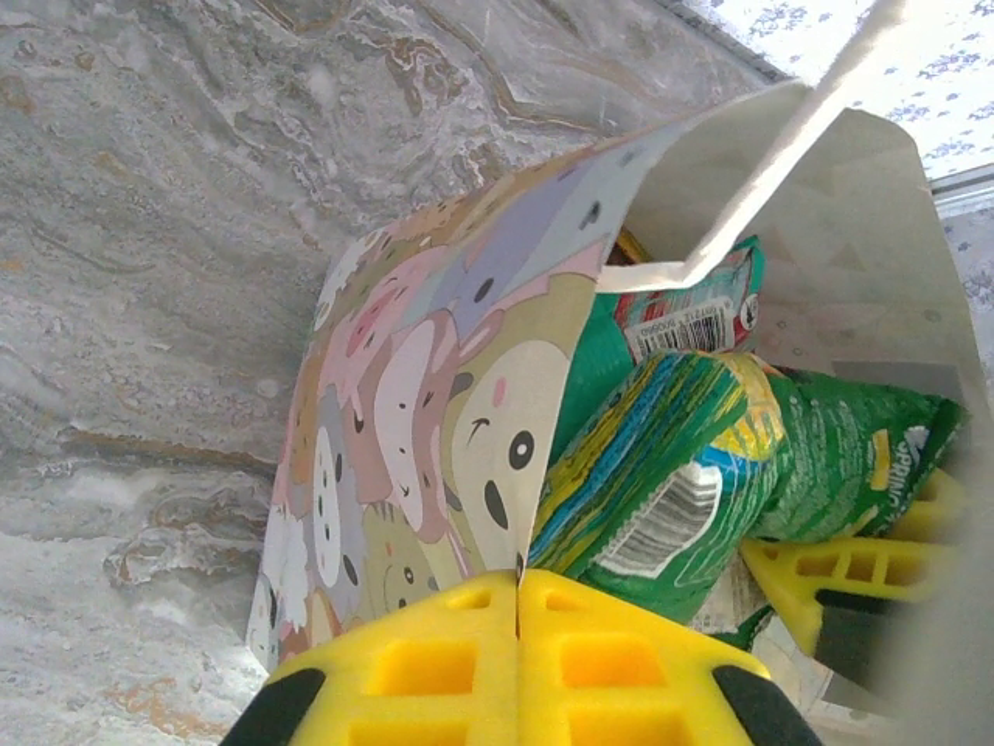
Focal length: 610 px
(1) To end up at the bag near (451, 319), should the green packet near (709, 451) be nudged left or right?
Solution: Left
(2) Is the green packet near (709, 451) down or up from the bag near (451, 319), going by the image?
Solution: Down
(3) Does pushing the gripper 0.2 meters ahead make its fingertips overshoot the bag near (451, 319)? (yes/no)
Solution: Yes
